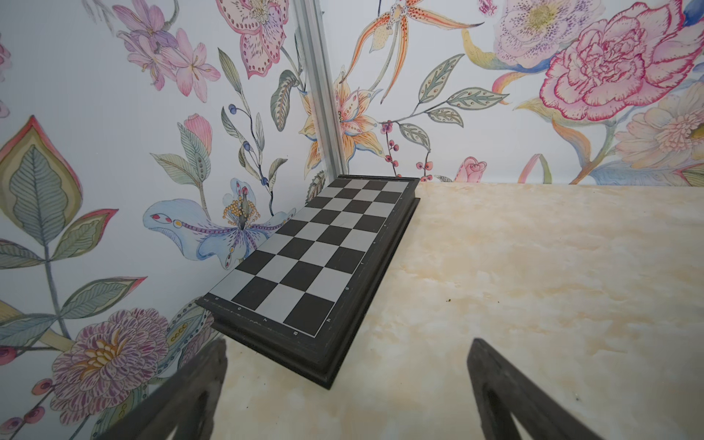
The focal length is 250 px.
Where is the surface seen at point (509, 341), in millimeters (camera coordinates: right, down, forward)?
(137, 100, 209)

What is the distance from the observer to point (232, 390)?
21.4 cm

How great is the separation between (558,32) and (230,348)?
21.73 inches

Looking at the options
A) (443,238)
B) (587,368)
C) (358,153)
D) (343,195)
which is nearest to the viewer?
(587,368)

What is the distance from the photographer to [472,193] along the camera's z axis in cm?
41.7

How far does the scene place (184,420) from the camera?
0.075 m

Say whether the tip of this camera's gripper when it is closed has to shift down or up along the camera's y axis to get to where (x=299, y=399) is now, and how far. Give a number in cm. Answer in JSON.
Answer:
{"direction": "down", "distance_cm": 8.9}

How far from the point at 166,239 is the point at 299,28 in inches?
15.61

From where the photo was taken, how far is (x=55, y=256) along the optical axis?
0.646 feet

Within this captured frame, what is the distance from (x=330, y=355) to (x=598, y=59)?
1.605 feet

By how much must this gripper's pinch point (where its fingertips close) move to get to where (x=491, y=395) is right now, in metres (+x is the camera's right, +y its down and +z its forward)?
(0.049, 0.007, -0.011)

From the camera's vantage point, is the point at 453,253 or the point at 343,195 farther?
the point at 343,195

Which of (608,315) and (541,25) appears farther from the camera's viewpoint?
(541,25)

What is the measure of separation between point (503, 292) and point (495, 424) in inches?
7.87

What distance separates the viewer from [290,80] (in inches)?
17.09

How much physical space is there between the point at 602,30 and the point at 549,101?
0.087 m

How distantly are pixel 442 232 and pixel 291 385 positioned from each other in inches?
9.93

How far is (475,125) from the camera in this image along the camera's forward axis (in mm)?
429

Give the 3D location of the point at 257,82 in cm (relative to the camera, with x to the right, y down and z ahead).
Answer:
(-13.6, -18.5, 36.8)

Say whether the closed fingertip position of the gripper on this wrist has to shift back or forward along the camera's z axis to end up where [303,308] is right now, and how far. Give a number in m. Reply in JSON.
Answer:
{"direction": "forward", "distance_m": 0.131}

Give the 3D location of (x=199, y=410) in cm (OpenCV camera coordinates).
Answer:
(-4.8, 5.9, 8.0)

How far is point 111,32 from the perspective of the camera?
0.218m

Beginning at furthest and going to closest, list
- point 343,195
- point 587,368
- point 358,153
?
1. point 358,153
2. point 343,195
3. point 587,368

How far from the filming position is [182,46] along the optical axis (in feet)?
0.889

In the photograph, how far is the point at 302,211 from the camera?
38.7 centimetres

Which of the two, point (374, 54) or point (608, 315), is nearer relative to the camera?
point (608, 315)

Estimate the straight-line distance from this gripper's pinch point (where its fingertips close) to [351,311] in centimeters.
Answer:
13.9
